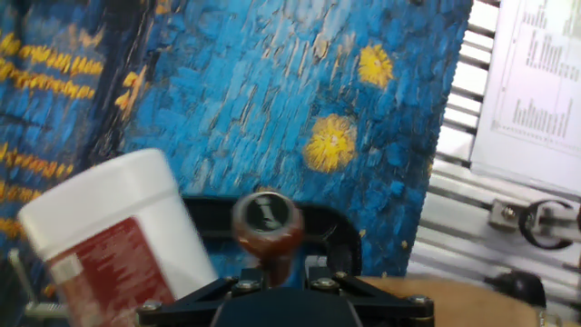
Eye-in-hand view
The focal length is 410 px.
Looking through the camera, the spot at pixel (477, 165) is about 47.4 centimeters away.
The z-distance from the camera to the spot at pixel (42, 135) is 43.5 centimeters.
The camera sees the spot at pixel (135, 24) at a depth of 45.7 centimeters.
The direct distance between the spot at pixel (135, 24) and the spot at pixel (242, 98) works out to 14.3 centimeters.
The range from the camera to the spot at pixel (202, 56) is 46.0 centimeters.
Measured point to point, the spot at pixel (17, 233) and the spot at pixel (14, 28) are 22.0 centimeters apart.
